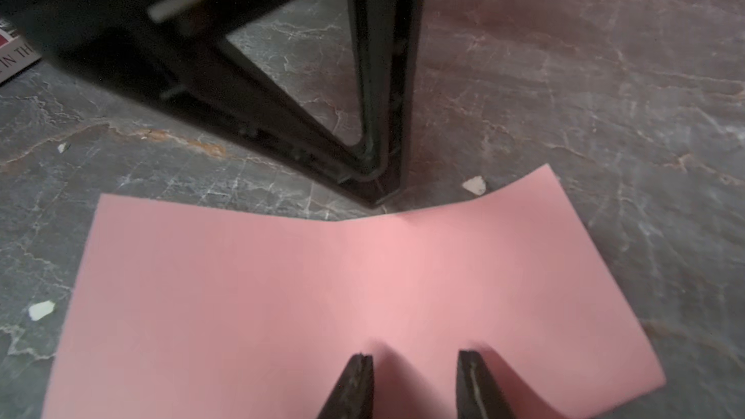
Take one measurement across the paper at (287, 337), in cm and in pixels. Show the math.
Actual size ≈ 18.2 cm
Opposite edges: (56, 353), (633, 315)
Apparent size = √((633 - 56)² + (353 - 315)²) = 578 px
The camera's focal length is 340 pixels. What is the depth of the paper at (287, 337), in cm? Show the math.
Depth = focal length × actual size / apparent size = 340 × 18.2 / 578 = 10.7 cm
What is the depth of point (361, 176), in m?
0.096
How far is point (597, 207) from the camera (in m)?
0.126
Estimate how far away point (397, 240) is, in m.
0.123
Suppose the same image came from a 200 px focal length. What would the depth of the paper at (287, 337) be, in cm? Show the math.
Depth = focal length × actual size / apparent size = 200 × 18.2 / 578 = 6.3 cm
